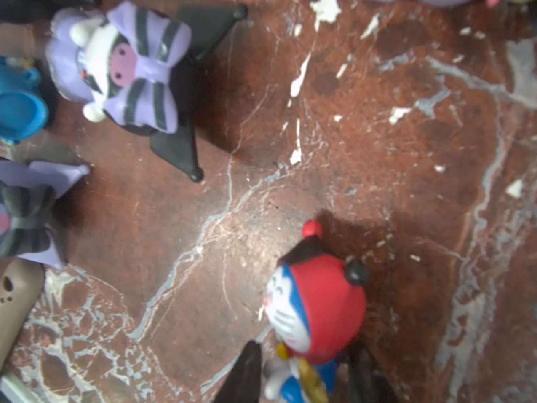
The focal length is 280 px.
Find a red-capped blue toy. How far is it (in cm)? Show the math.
Pixel: (316, 292)
Endpoints: (273, 400), (335, 255)
Apparent size = sqrt((335 - 273)^2 + (400 - 255)^2) = 158 px
Physical size: about 4.3 cm
Depth = focal length * physical size / apparent size = 280 * 4.3 / 158 = 7.6 cm
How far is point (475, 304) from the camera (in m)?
0.084
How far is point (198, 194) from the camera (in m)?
0.114
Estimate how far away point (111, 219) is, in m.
0.130
